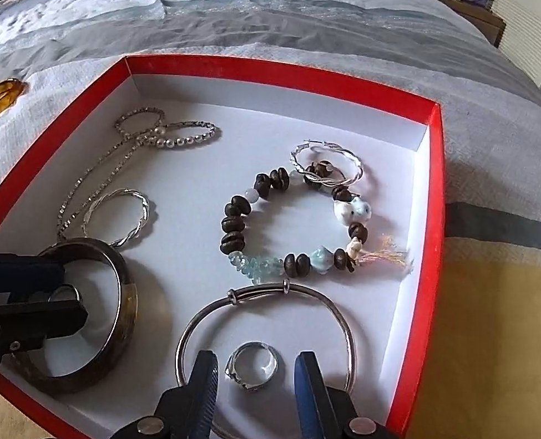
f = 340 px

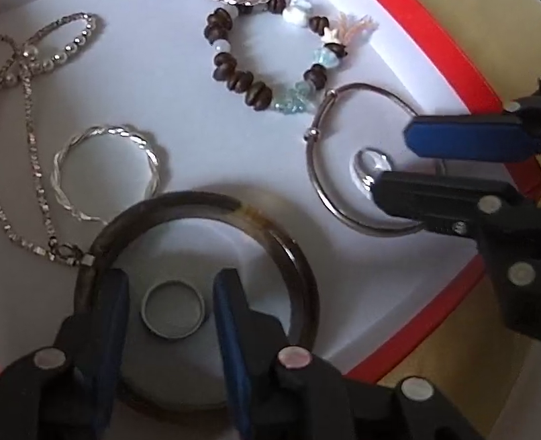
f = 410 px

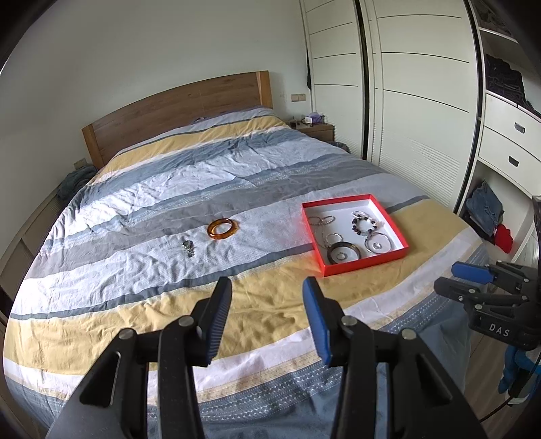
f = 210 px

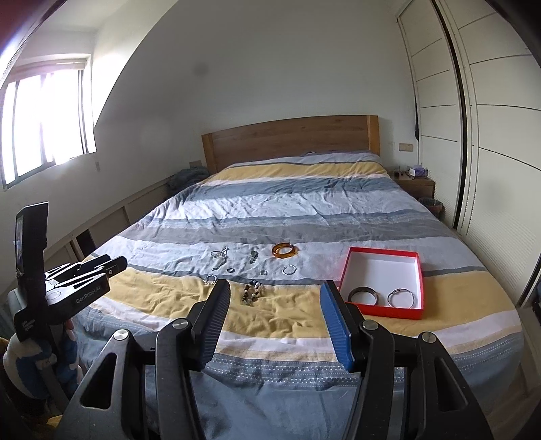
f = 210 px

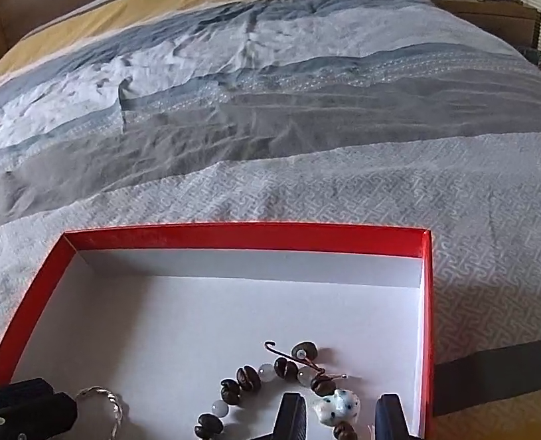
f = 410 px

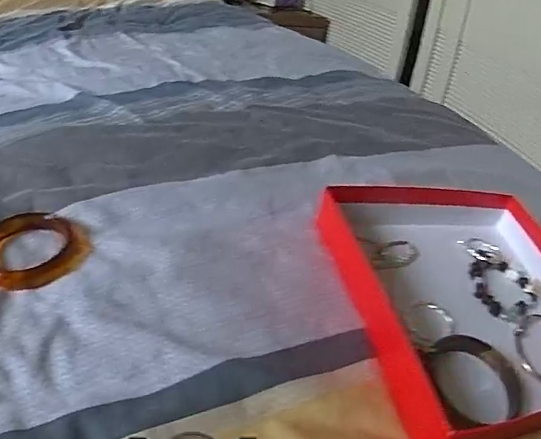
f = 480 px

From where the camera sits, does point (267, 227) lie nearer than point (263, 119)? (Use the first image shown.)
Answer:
yes
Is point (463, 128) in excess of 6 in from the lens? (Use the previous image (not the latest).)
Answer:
yes
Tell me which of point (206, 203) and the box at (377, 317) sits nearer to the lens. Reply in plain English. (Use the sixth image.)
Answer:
It looks like the box at (377, 317) is nearer.
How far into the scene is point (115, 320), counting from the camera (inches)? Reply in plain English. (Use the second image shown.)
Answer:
Roughly 3.6 in from the viewpoint.
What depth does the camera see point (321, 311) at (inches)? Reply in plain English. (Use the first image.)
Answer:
5.4 in.
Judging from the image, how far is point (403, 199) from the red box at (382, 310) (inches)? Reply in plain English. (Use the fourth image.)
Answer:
About 31.1 in, straight-line.
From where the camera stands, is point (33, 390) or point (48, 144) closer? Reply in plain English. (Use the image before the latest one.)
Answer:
Point (33, 390) is closer to the camera.
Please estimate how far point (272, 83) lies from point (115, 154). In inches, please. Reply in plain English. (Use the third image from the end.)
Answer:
Just about 66.4 in.
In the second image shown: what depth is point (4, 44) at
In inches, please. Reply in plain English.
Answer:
Close to 5.5 in.
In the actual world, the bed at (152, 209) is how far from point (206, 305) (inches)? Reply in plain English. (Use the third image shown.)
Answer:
Roughly 28.4 in.
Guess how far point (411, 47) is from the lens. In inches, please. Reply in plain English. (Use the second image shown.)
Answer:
7.0 in, roughly.
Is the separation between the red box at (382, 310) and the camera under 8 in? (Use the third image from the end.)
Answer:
no
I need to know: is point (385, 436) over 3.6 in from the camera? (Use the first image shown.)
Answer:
no
